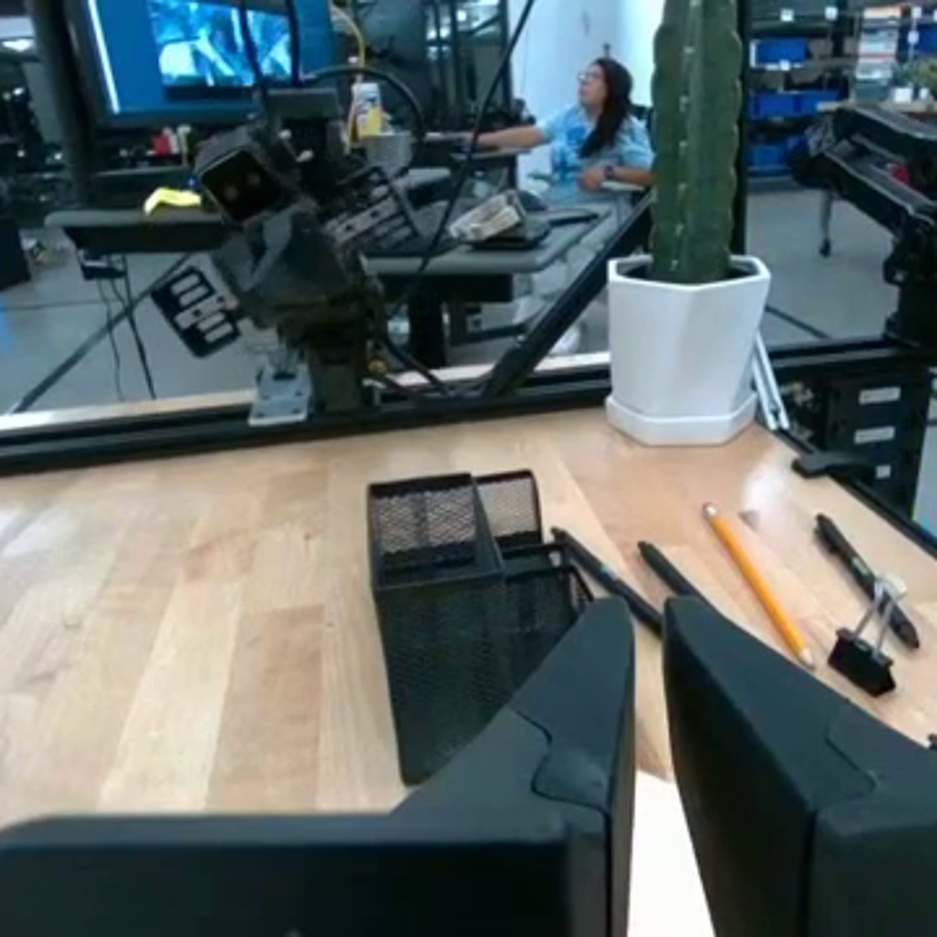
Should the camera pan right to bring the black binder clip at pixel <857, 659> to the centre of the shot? yes
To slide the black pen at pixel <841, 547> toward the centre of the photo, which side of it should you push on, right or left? right
